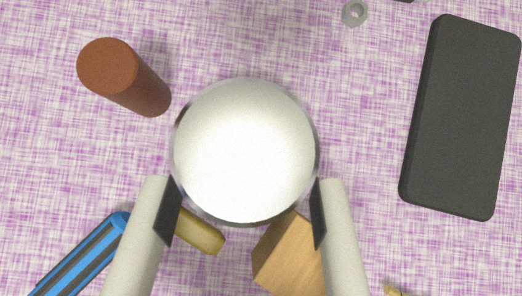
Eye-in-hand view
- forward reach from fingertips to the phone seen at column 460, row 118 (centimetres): 6.6
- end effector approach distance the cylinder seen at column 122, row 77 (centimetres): 3.1
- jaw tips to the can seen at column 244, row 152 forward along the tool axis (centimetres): 1.9
